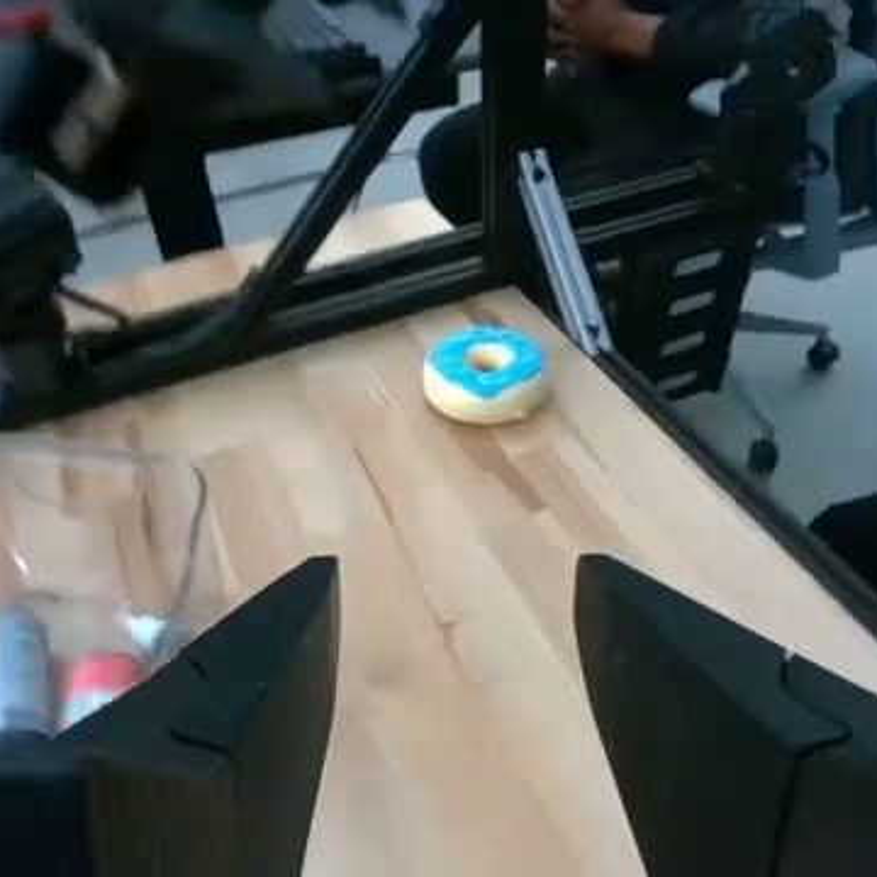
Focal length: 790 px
Quick sanity check: is the doughnut seen at (486, 366) closer than 24 cm to the end effector tips?
=> No.
